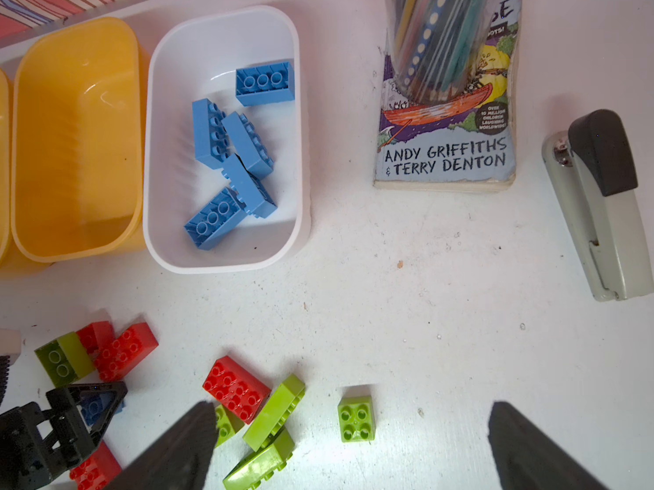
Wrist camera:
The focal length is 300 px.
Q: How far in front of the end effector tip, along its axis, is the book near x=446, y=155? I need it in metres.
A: Roughly 0.230 m.
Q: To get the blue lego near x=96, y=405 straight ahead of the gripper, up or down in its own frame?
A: Down.
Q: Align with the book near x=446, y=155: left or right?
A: Right.
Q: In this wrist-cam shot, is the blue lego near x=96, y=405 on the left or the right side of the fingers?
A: Left.
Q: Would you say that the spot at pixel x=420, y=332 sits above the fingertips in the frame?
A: Yes.
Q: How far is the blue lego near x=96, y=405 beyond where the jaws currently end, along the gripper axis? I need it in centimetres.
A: Roughly 14.5 cm.
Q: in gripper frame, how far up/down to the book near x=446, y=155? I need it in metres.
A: Up: 0.035 m.
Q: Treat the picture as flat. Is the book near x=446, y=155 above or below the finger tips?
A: Above.
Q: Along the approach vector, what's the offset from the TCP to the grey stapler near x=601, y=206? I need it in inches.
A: Roughly 6.5 in.
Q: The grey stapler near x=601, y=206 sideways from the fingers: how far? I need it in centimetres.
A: Right: 20.8 cm.
